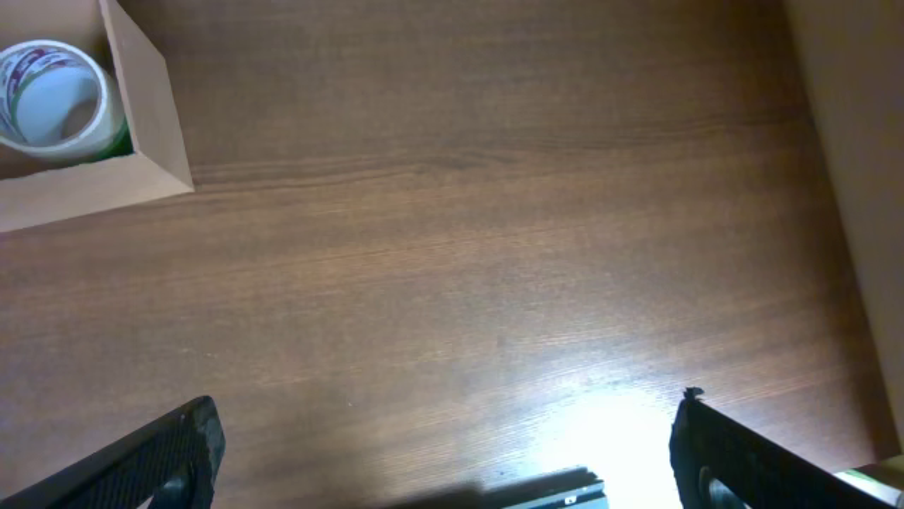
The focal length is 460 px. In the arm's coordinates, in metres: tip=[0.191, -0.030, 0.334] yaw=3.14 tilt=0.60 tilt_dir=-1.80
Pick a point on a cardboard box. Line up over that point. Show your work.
Cardboard box: at (45, 195)
Going straight down, the gripper lands at: (393, 344)
Error right in the picture: about -0.270 m
Error up in the picture: about 0.114 m
Picture right, in the arm's axes = (cos(yaw), sin(yaw)) = (cos(3.14), sin(3.14)) = (-1.000, 0.002)
Picture up, in the arm's axes = (-sin(yaw), cos(yaw)) = (-0.002, -1.000)
Move = error right * picture right + error up * picture up = -0.270 * (-1.000, 0.002) + 0.114 * (-0.002, -1.000) = (0.270, -0.115) m
New position = tip + move = (0.191, -0.030) + (0.270, -0.115) = (0.461, -0.145) m
Length of the move = sqrt(0.270^2 + (-0.115)^2) = 0.293 m
Lined up before moving (within 0.02 m)? 0.293 >= 0.02, so no
